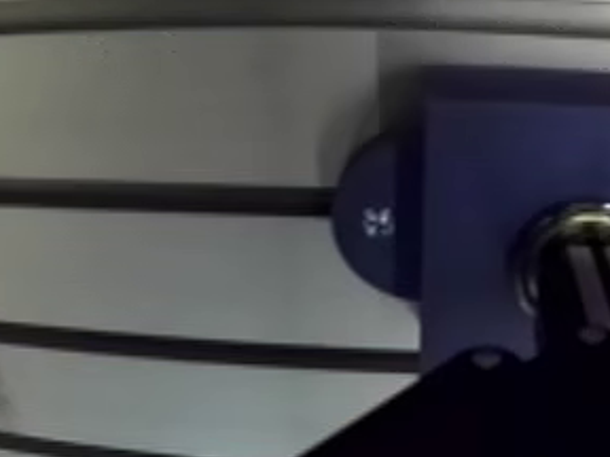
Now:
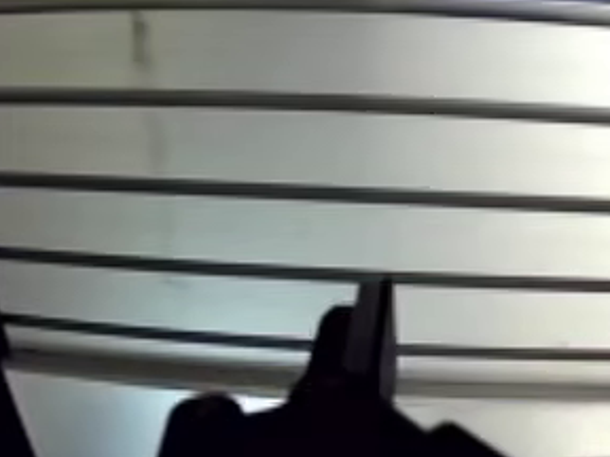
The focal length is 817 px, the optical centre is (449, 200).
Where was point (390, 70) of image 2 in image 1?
hidden
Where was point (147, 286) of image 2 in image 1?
out of view
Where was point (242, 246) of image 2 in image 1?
out of view
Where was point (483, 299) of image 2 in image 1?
out of view
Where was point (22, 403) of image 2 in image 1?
out of view
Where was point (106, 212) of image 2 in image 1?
out of view
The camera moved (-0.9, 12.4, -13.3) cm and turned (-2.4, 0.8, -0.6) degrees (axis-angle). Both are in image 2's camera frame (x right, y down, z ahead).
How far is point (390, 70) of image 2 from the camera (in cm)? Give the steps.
Match in image 1: hidden, so can't triangulate
Depth by eye ≈ 37.8 cm
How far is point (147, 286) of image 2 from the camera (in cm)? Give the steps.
Match in image 1: out of view, so can't triangulate
Depth by eye ≈ 43.9 cm
